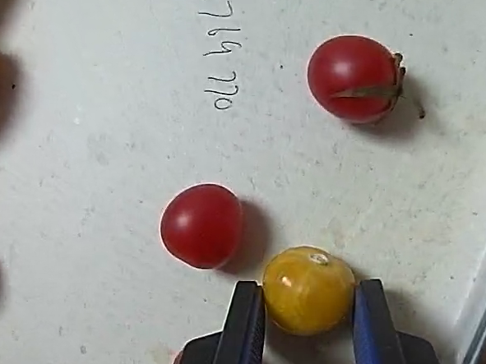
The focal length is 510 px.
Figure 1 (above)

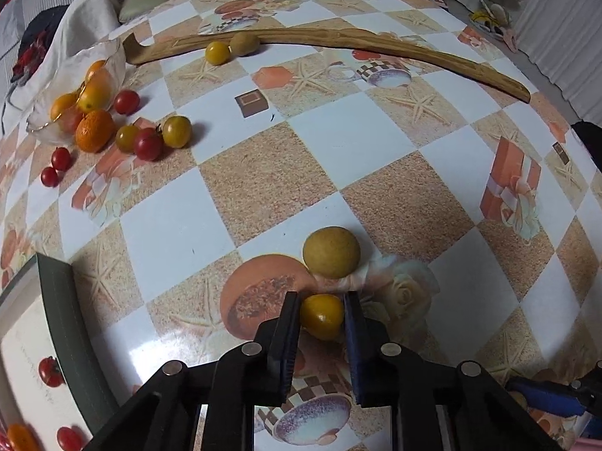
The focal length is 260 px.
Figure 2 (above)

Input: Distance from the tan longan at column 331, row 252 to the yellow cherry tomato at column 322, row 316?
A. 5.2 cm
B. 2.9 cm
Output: B
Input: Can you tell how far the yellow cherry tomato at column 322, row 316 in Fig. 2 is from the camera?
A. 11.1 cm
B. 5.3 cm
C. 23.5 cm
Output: A
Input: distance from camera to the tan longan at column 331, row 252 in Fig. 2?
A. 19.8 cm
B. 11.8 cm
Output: B
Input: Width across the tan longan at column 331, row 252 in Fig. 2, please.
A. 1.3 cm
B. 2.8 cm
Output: B
